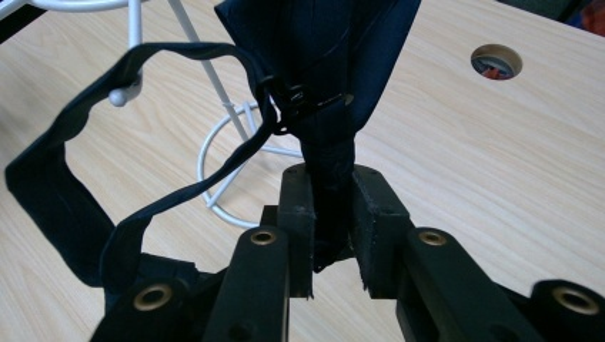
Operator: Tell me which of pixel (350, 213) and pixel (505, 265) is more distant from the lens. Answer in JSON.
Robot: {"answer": "pixel (505, 265)"}
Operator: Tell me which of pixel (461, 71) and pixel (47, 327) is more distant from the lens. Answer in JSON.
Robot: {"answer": "pixel (461, 71)"}
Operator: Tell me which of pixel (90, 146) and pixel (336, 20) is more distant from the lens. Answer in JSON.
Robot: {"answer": "pixel (90, 146)"}
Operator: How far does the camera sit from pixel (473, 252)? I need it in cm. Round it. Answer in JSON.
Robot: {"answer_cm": 25}
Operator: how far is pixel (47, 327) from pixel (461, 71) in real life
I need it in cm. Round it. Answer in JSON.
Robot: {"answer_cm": 45}
